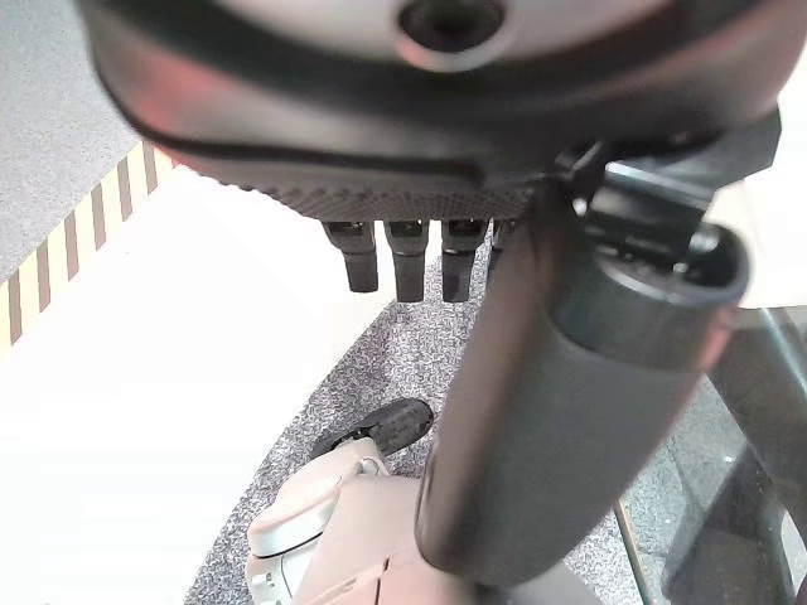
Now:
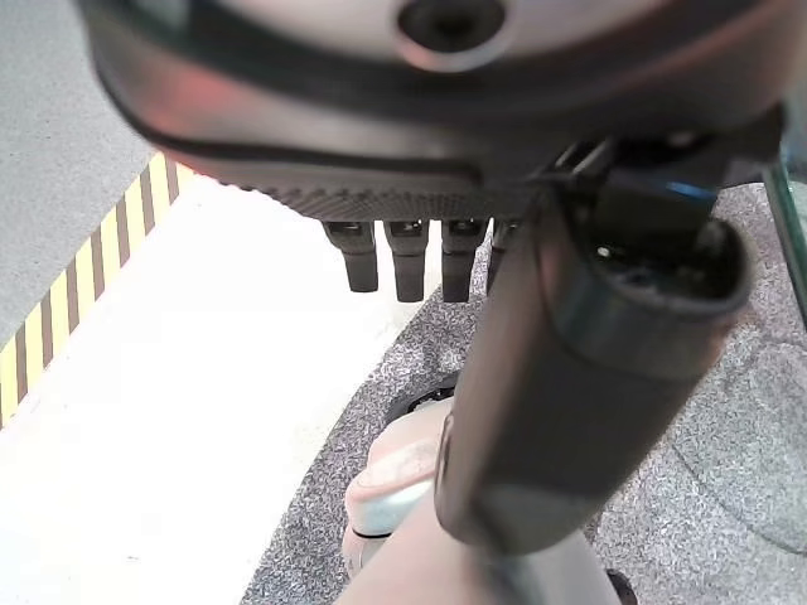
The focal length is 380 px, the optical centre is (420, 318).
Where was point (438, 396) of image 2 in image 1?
[358, 435]
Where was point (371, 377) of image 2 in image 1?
[296, 418]
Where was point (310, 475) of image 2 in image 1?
[236, 514]
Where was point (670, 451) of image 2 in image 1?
hidden
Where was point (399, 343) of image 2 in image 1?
[323, 386]
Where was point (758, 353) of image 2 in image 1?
hidden
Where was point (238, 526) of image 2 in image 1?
[163, 566]
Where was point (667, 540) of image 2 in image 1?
hidden
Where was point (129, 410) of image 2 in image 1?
[48, 457]
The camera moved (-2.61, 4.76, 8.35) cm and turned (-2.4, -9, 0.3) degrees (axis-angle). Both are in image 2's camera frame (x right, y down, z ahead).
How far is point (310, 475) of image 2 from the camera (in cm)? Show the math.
In image 1: (236, 514)
Lens distortion: small
Without the rotation = (236, 514) rotated by (2.4, 9, -0.3) degrees = (309, 484)
Shift in y = 484 - 475 = 9 px, too small to triangulate
Estimated depth ≈ 51.0 cm
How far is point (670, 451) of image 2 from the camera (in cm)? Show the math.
In image 1: hidden, so can't triangulate
Estimated depth ≈ 50.5 cm
